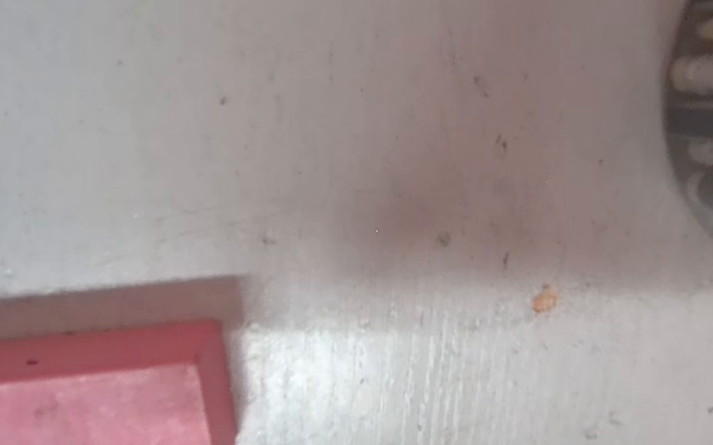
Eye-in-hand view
[request] camera to the pink block near 48,419 distance pls
Don't guess: give "unknown" if it isn't shown.
[reply] Looks like 0.118 m.
[request] How far is the spot at 708,76 from where the picture was taken?
[reply] Estimated at 0.091 m.
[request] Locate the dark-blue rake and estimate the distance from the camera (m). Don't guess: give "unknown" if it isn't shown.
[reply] unknown
